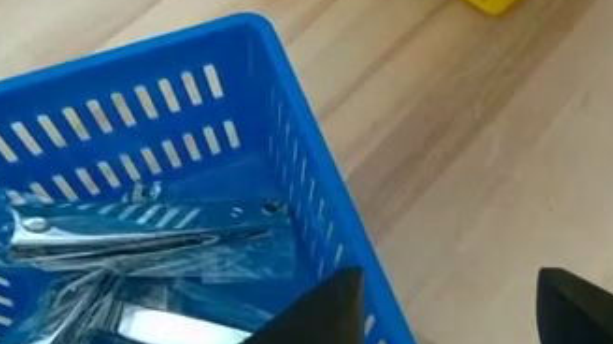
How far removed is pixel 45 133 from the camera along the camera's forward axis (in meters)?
0.193

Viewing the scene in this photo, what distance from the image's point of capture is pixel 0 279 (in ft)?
0.650

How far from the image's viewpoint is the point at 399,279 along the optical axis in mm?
202

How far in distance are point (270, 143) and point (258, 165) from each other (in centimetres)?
1.3

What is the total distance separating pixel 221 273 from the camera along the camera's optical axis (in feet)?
0.626

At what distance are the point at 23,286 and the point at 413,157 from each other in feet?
0.446

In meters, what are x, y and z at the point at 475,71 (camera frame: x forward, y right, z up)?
(0.241, 0.069, 0.041)

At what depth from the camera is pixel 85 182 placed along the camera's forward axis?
0.212 metres

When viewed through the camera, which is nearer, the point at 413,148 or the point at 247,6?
the point at 413,148

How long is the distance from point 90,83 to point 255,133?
5.5 cm

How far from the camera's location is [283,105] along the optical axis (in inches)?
6.99

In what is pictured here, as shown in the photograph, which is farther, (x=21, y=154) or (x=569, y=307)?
(x=21, y=154)

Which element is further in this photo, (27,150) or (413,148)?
(413,148)

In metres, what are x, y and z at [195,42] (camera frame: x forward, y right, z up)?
(0.182, -0.031, 0.037)

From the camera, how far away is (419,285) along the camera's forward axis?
0.200 m

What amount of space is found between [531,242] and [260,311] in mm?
96

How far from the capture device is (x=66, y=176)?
20.7 cm

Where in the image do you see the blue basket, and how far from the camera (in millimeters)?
(77, 227), 189 millimeters
